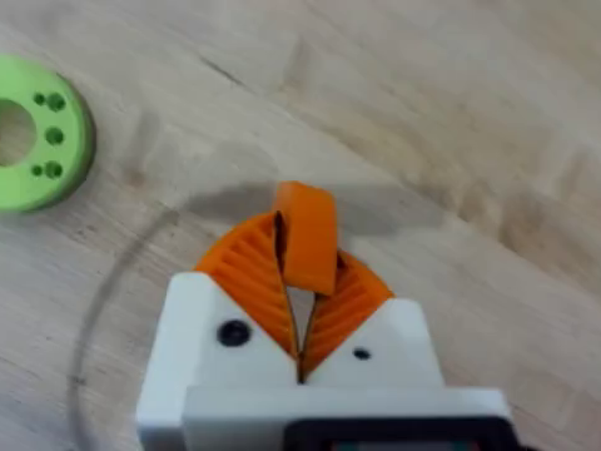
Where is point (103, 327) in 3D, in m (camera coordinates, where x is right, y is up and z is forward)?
(-0.123, -0.064, 0.283)

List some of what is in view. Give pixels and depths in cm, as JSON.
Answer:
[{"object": "green disc", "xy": [3, 132], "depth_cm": 26.9}]

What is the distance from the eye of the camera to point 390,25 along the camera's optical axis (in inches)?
11.85

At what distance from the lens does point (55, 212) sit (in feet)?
0.906

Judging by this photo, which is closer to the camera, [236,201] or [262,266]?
[262,266]

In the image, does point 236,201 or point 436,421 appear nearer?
point 436,421

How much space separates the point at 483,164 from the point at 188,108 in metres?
0.201

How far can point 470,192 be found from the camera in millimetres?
316

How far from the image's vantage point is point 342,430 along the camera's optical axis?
0.337 feet

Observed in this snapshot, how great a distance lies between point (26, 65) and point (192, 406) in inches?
9.24

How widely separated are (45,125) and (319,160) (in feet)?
0.535

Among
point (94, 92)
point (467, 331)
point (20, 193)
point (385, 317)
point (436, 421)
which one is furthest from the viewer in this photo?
point (467, 331)

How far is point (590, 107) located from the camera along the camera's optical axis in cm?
32.7

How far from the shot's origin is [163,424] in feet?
0.361

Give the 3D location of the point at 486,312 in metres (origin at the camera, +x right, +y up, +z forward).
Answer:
(0.129, -0.061, 0.322)

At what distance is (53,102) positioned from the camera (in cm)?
25.8

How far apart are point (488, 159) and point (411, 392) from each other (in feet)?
0.807

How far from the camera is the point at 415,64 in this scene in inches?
12.01
